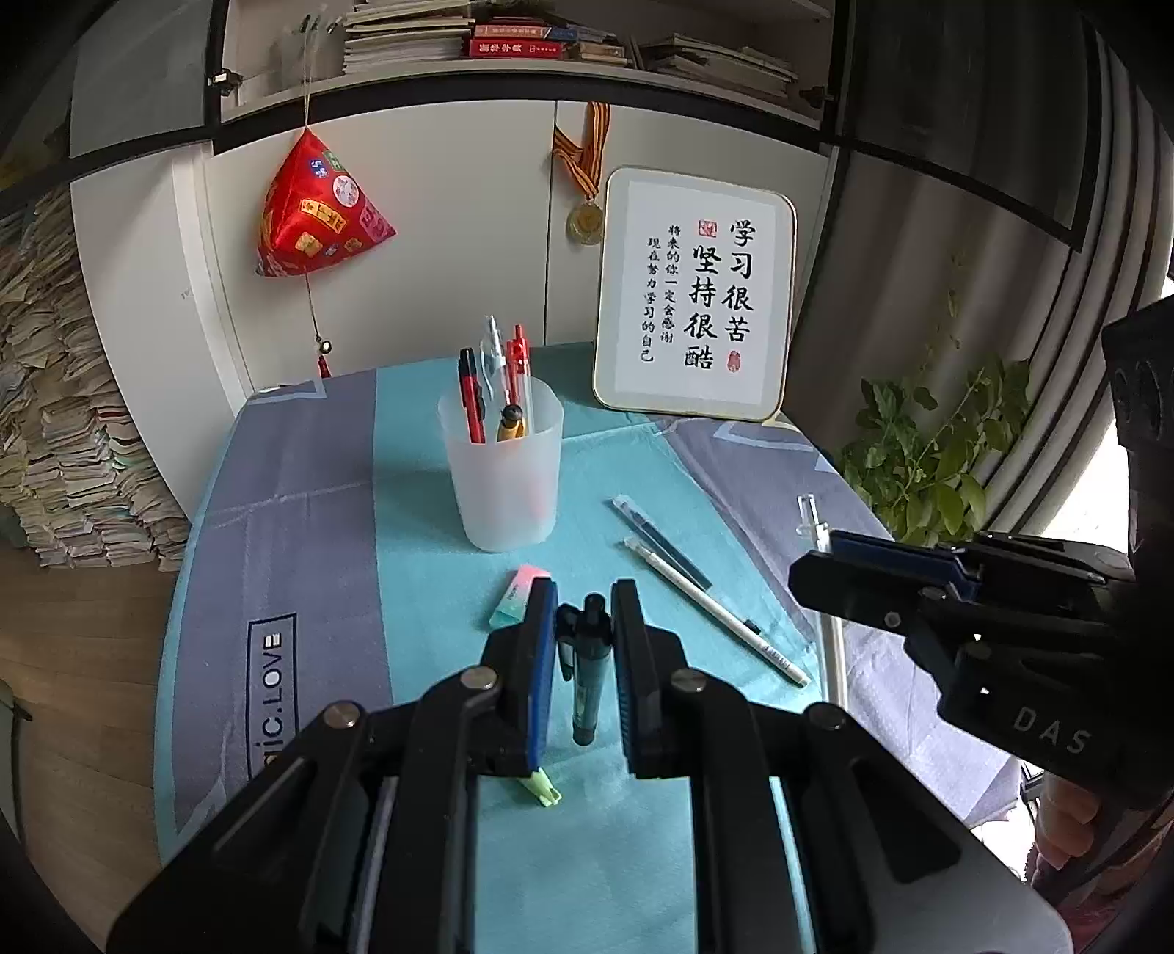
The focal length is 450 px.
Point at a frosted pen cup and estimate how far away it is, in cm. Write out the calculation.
Position in the image: (503, 481)
Edges: (451, 474), (559, 459)
Size in the image = √((559 − 451)² + (474 − 459)²) = 109 px
Actual size ≈ 6.4 cm
Distance from the camera = focal length × actual size ÷ size in the image = 450 × 6.4 ÷ 109 = 26.4 cm
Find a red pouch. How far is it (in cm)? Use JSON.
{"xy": [320, 220], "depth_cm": 37.8}
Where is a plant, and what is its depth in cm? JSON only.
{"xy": [915, 481], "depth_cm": 51.7}
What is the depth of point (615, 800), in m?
0.182
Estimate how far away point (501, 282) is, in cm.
62.9
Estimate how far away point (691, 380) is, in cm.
41.2
